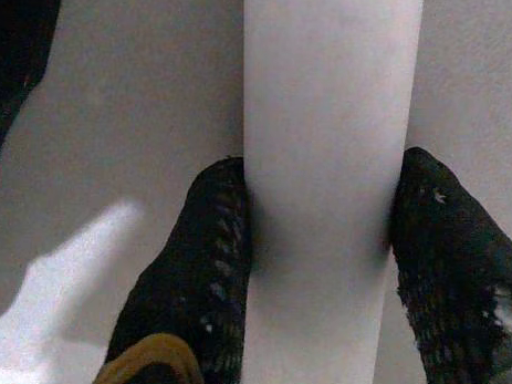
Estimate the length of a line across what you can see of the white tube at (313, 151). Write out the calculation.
True span: about 2.8 cm
Edge pixels: (246, 151), (402, 153)
Span in the image = sqrt((402 - 246)^2 + (153 - 151)^2) = 156 px
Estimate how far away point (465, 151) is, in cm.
9.8
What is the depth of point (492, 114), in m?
0.10
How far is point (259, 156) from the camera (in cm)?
8.0
